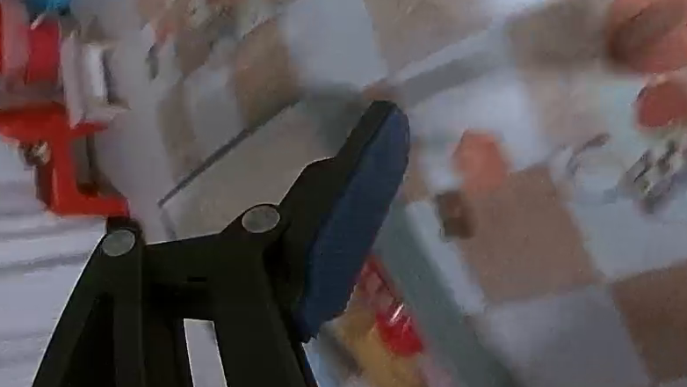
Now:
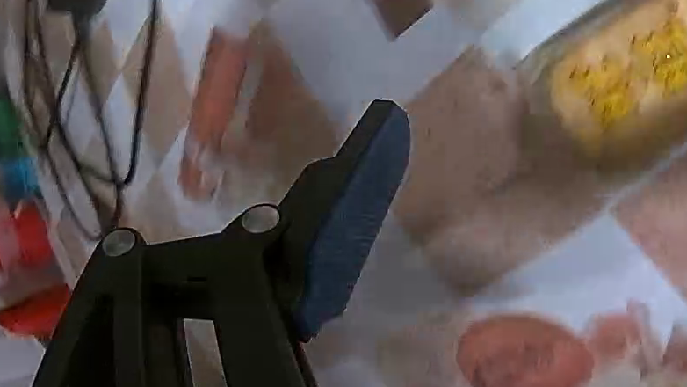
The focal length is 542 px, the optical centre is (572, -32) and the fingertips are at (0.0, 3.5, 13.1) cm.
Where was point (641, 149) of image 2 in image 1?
out of view
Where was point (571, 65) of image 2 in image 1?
out of view
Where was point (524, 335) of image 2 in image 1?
out of view
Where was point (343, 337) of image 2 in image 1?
[490, 2]
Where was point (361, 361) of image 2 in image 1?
[498, 30]
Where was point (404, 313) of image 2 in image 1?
out of view
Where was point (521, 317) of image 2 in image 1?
out of view
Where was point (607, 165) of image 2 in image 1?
out of view
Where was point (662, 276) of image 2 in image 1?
out of view
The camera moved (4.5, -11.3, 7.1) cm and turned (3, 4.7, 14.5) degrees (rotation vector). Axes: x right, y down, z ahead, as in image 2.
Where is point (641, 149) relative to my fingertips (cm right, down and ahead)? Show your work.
In image 1: out of view, so can't triangulate
Estimated depth: about 13.8 cm
Right of the camera: about 1.8 cm
Down from the camera: about 4.8 cm
From the fingertips = (right, down, depth) - fingertips = (1.8, 4.8, 13.8) - (0.0, 3.5, 13.1) = (1.8, 1.3, 0.7) cm
Between the fingers? maybe
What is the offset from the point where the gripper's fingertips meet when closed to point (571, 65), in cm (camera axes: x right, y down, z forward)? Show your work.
In image 1: out of view, so can't triangulate
Estimated depth: about 14.3 cm
Right of the camera = (x - centre x) * depth / focal length = (571 - 572) * 14.3 / 542 = 0.0 cm
Down from the camera = (y - centre y) * depth / focal length = (65 - (-32)) * 14.3 / 542 = 2.6 cm
From the fingertips = (right, down, depth) - fingertips = (0.0, 2.6, 14.3) - (0.0, 3.5, 13.1) = (0.0, -0.9, 1.2) cm
Between the fingers? maybe
